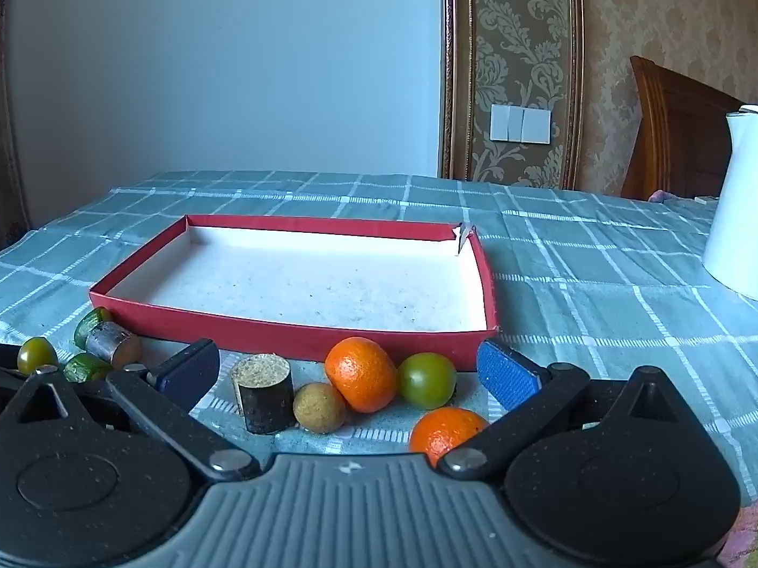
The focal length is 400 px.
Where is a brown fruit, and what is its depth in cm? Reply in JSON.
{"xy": [319, 407], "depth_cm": 20.2}
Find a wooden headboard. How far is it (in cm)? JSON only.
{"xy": [675, 130], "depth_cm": 86.7}
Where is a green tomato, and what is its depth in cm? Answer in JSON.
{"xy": [427, 381], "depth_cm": 21.5}
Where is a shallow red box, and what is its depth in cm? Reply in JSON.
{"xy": [289, 335], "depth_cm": 25.5}
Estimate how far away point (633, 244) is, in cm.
45.2
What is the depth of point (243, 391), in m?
0.199
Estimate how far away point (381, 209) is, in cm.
56.8
